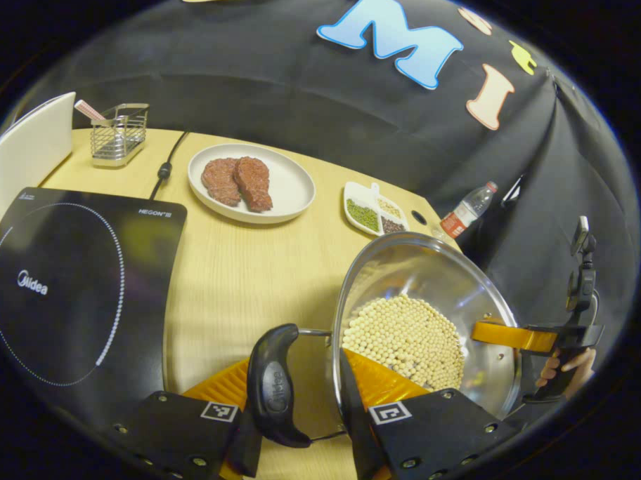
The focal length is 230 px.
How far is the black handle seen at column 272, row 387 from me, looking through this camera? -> 3.0 in.
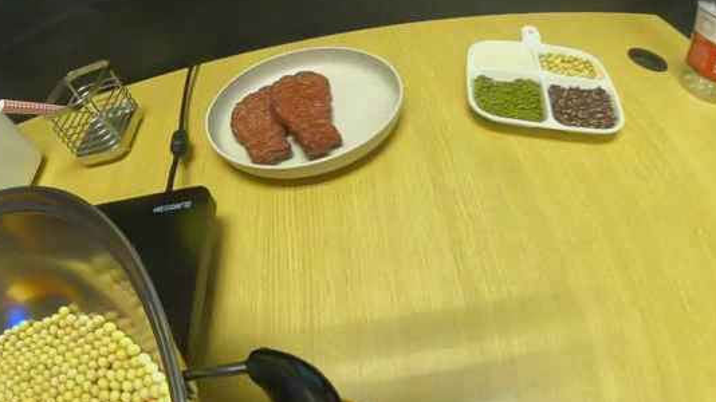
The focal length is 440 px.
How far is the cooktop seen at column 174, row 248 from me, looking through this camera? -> 11.5 in.
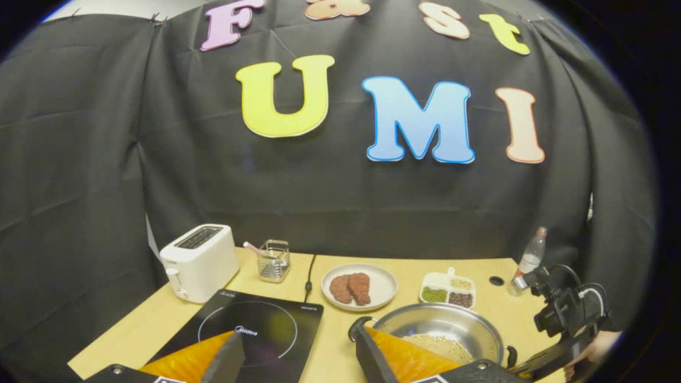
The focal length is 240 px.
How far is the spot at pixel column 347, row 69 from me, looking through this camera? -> 26.9 in.
